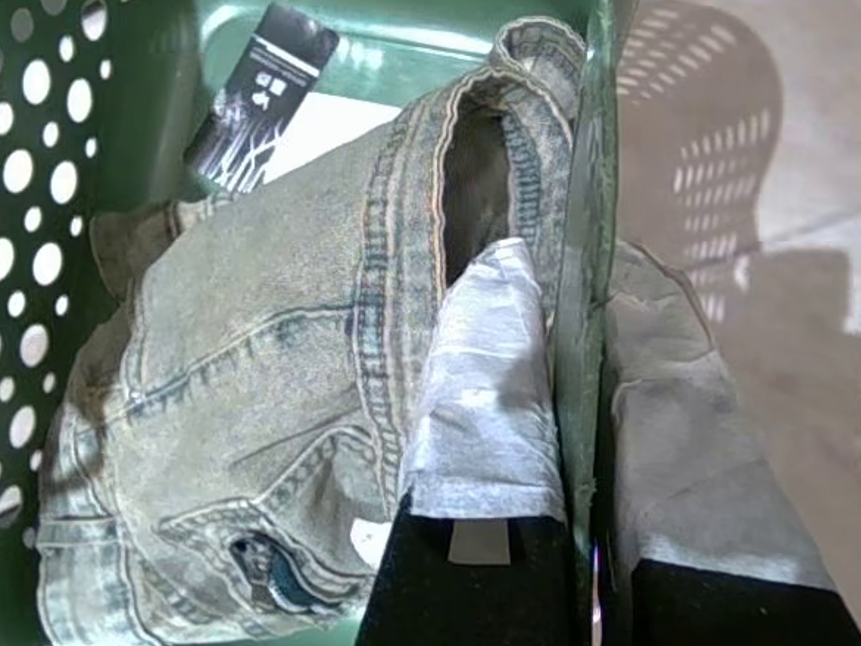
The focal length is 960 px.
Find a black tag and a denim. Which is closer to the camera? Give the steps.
Black tag: pixel (290, 44), depth ≈ 39.2 cm
Denim: pixel (205, 459), depth ≈ 27.4 cm
Compare the depths: 27.4 < 39.2
Closer to the camera: denim
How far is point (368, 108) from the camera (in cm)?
39.7
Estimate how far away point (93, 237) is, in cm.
34.7
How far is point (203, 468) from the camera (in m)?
0.274
